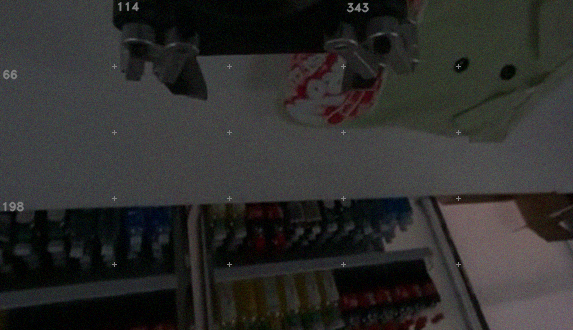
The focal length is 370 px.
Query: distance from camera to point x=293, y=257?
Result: 59.2in
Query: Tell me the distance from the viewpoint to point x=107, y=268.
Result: 48.0in
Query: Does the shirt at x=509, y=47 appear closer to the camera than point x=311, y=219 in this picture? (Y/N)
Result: Y
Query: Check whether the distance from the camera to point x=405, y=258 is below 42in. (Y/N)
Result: N
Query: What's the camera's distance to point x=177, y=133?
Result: 14.7in
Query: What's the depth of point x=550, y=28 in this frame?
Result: 13.7in
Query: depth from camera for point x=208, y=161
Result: 16.8in
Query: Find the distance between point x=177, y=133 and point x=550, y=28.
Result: 14.5in
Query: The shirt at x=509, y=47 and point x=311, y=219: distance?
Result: 41.6in
